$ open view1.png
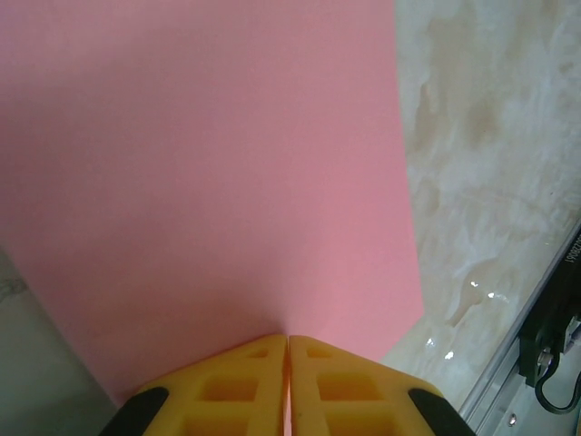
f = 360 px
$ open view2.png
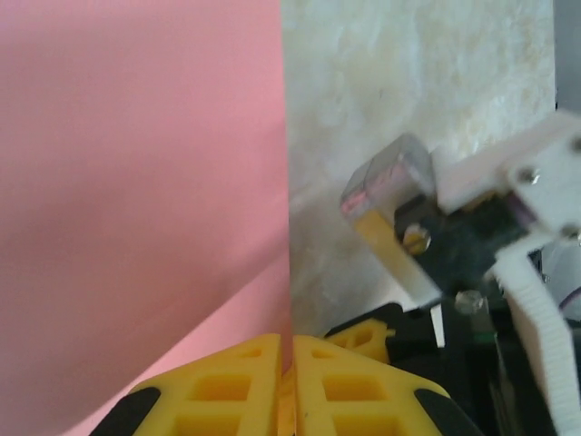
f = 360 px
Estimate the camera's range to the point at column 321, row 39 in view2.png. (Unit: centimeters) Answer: 14.9
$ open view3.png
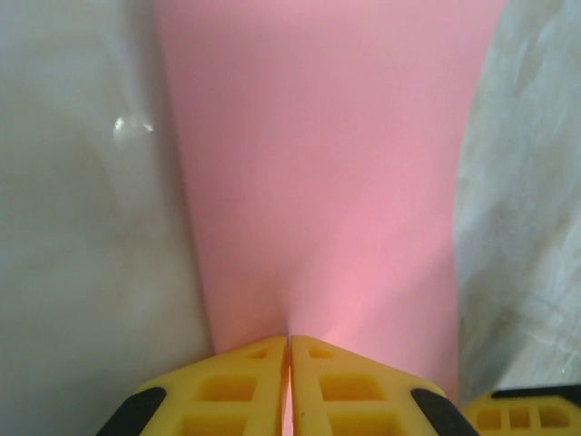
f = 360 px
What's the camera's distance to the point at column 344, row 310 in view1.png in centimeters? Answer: 10.9
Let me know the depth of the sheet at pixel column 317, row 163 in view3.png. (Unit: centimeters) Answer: 9.0
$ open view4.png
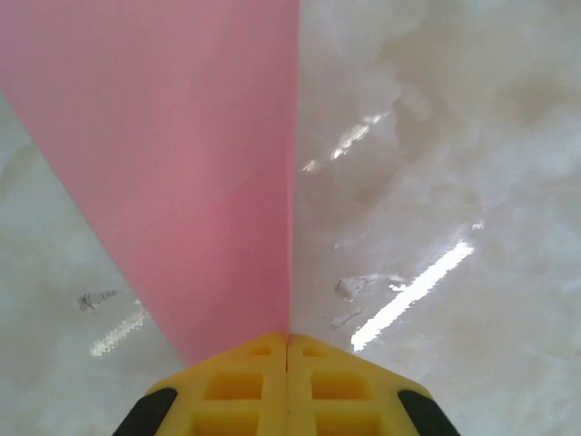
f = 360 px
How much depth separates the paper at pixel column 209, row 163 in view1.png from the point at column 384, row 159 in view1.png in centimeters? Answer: 3.5
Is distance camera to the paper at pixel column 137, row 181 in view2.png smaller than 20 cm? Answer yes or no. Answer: Yes
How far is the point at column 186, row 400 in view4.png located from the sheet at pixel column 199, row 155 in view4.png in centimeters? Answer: 7.2
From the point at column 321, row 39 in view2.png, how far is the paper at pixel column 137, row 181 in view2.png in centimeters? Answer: 9.7
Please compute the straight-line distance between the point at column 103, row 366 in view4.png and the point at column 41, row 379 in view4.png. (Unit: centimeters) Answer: 2.0
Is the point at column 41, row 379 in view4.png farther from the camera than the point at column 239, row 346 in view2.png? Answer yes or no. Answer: Yes
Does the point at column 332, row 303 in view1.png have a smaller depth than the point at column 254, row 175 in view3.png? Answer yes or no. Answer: No
